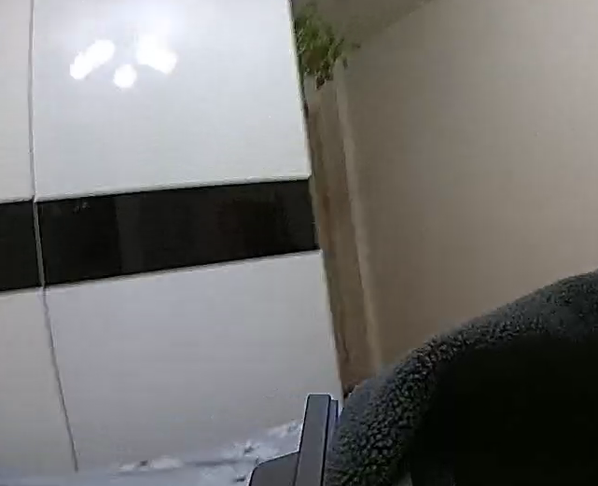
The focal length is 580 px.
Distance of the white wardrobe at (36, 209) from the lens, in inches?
67.2 inches or so.

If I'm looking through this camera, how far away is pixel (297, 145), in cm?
Looks like 217.1 centimeters.

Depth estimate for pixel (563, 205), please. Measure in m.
Close to 2.386 meters.

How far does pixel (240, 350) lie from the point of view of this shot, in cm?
Roughly 198.6 centimeters from the viewpoint.

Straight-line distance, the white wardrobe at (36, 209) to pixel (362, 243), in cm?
The distance is about 242.1 centimeters.

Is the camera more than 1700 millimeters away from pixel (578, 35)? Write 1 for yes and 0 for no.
1

